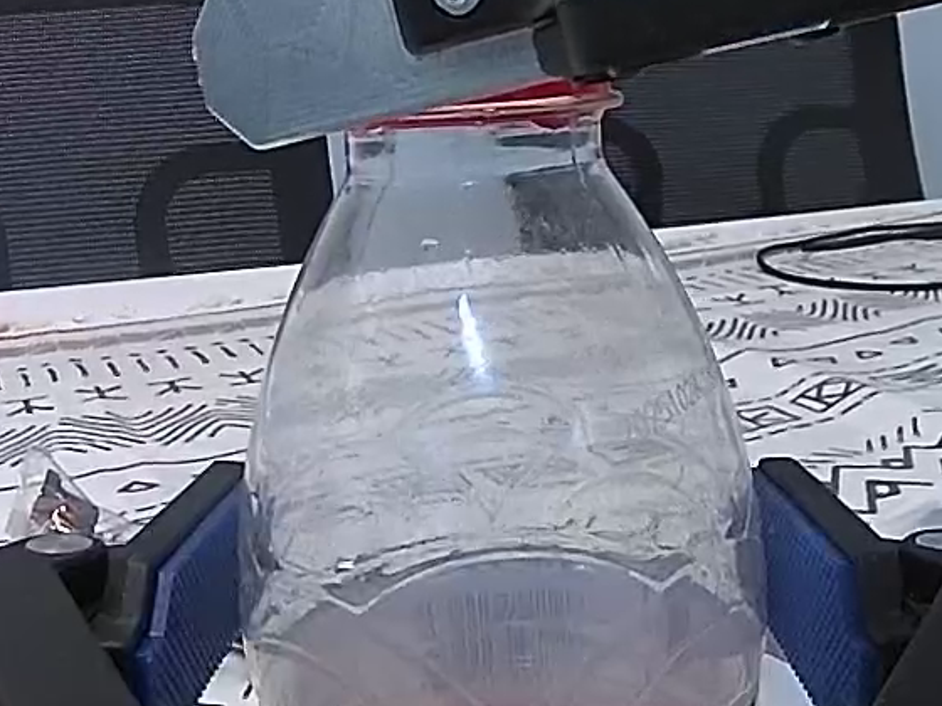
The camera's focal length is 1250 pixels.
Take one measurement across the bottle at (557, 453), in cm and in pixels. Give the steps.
Physical size ≈ 4.9 cm
Edge pixels: (249, 453), (744, 453)
Apparent size = 744 - 249 = 495 px
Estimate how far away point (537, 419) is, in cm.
11.4
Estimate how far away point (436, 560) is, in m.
0.111
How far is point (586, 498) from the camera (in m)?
0.113
